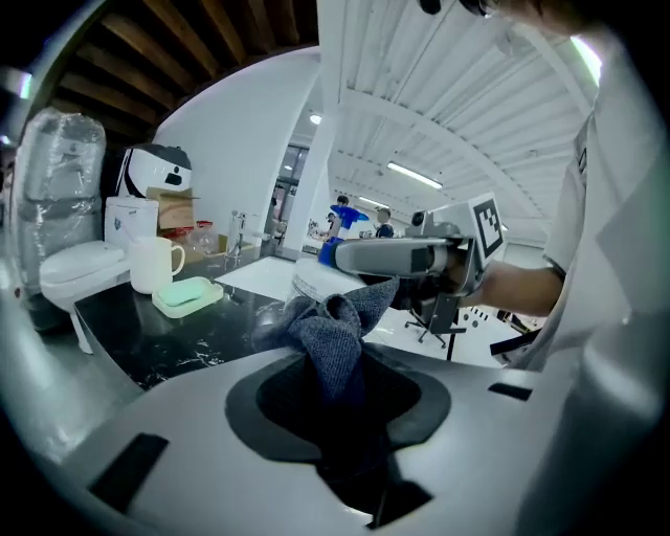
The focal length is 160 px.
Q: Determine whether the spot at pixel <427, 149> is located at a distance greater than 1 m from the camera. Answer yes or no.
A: yes
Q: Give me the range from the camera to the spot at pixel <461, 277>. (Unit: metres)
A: 0.131 m
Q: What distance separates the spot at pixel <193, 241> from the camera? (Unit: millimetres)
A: 890 mm
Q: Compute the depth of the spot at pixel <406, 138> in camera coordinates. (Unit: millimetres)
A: 1990 mm
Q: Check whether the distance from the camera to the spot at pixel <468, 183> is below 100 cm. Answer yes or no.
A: no
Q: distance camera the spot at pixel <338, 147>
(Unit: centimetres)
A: 290.2 cm
